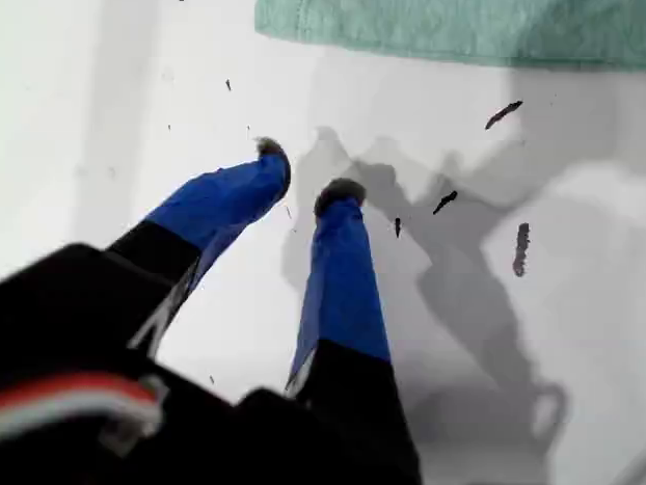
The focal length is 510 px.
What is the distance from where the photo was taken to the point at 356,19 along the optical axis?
0.584 ft

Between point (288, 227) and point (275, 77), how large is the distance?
0.192 feet

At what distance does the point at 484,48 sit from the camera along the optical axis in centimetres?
16.6

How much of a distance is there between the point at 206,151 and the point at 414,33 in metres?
0.095

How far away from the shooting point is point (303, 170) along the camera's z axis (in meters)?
0.198

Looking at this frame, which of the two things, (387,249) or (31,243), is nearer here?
(387,249)

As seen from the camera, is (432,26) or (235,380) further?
(235,380)

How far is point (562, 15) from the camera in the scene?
0.511ft

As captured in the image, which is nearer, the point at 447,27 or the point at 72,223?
the point at 447,27

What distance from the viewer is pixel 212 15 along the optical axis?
19.9cm

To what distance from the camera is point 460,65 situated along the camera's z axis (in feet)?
0.556

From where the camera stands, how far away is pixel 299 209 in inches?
7.99

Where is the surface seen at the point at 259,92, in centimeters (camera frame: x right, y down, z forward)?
(-2.5, -5.8, 19.7)

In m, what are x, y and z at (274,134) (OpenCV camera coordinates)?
(-0.019, -0.042, 0.199)

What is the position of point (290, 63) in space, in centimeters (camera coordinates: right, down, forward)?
(-1.2, -6.7, 19.0)

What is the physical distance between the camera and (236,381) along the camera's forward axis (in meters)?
0.238

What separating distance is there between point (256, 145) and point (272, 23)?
4.6cm

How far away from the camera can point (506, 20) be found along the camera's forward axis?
16.2 cm

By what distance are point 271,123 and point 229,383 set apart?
12.3cm

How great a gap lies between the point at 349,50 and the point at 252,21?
4.0 cm

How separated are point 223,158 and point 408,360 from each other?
110 mm
